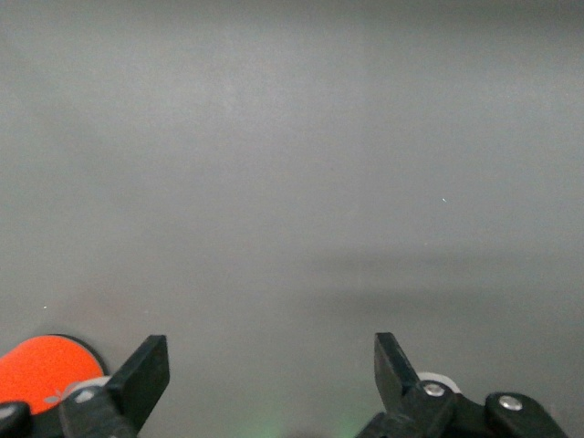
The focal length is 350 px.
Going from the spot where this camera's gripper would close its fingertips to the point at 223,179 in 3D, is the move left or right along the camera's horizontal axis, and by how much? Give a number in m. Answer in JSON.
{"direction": "left", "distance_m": 0.107}

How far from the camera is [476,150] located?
561 millimetres

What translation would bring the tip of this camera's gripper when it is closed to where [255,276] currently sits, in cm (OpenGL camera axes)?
(-5.9, -3.0, -44.9)

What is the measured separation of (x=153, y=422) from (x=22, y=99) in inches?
24.38

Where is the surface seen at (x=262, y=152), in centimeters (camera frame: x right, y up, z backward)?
(-5.2, 11.3, -57.1)

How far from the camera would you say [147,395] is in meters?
0.132

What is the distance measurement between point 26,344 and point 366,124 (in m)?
0.689

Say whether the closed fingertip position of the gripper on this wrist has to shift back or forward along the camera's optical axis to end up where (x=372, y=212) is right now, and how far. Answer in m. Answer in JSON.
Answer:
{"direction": "forward", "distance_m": 0.421}

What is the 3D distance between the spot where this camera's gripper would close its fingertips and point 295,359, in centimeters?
51.4

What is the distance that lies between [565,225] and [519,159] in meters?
0.139

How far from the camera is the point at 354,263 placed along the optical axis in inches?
23.75

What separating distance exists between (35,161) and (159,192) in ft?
0.699

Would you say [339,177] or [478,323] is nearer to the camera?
[339,177]

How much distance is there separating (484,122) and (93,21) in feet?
2.053

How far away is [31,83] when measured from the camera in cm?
55.9

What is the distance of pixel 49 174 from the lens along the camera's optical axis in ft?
1.929

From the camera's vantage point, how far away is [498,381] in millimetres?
639

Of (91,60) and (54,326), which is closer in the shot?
(91,60)

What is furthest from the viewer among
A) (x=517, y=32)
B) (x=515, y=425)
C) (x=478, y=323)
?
(x=478, y=323)

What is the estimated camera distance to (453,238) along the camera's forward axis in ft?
1.935

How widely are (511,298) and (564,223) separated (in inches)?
5.97

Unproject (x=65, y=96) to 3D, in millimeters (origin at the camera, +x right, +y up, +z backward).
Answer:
(-368, 203, -562)

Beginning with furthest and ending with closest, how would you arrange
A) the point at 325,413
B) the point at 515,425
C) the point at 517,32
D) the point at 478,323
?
the point at 325,413 → the point at 478,323 → the point at 517,32 → the point at 515,425

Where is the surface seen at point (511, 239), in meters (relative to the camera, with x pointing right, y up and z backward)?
(0.362, -0.028, -0.587)

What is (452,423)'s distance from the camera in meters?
0.098

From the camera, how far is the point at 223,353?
644 mm

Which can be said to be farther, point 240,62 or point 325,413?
point 325,413
